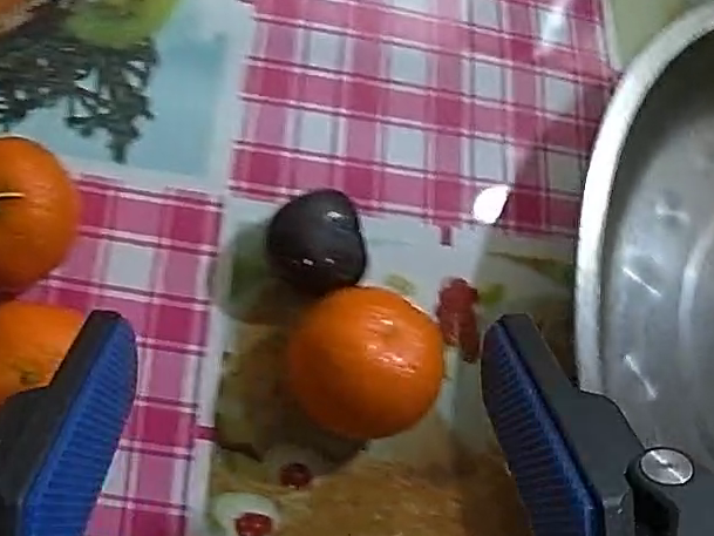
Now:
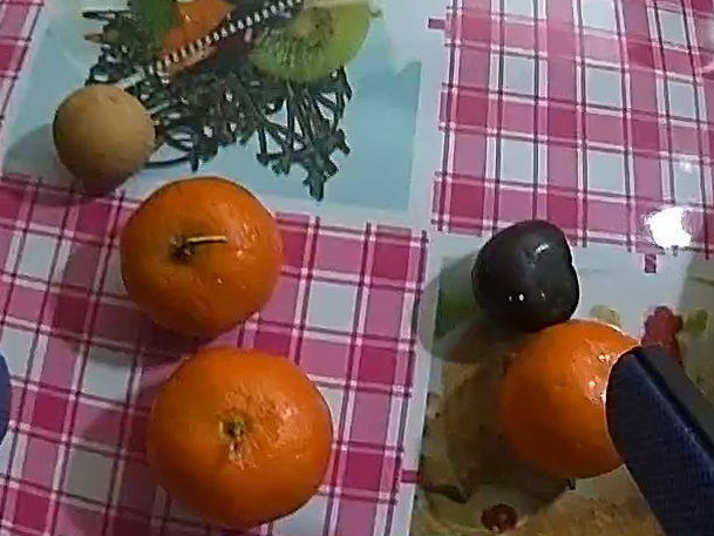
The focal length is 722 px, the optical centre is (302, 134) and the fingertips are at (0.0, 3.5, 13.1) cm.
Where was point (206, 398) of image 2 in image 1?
[2, 347]
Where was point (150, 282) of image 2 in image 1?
out of view
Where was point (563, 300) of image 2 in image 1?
[350, 267]
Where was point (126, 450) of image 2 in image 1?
out of view
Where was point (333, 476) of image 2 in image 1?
[133, 431]
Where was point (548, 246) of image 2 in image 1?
[337, 214]
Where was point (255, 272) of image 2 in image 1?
[50, 229]
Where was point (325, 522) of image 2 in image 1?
[126, 476]
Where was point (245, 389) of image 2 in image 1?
[37, 340]
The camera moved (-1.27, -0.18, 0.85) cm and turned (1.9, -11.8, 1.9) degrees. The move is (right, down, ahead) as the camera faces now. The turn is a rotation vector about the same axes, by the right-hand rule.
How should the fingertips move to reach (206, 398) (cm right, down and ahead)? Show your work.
In image 1: (2, 347)
Lens distortion: too large to triangulate
Depth by eye ~ 13.6 cm
Right of the camera ~ -1.9 cm
Down from the camera ~ 5.2 cm
From the fingertips = (right, down, depth) - fingertips = (-1.9, 5.2, 13.6) - (0.0, 3.5, 13.1) = (-1.9, 1.7, 0.5) cm
Between the fingers? no
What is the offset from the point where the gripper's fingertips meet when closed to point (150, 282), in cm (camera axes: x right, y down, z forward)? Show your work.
In image 1: out of view, so can't triangulate
Depth by eye ~ 15.3 cm
Right of the camera = (x - centre x) * depth / focal length = (150 - 302) * 15.3 / 722 = -3.2 cm
Down from the camera = (y - centre y) * depth / focal length = (282 - 134) * 15.3 / 722 = 3.1 cm
From the fingertips = (right, down, depth) - fingertips = (-3.2, 3.1, 15.3) - (0.0, 3.5, 13.1) = (-3.2, -0.4, 2.2) cm
Between the fingers? no
